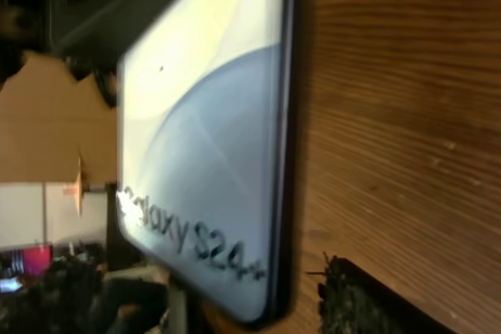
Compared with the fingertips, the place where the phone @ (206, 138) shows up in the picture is higher.
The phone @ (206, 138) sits 3.9 cm from the gripper's fingertips.
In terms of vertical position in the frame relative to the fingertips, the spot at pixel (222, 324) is further down.
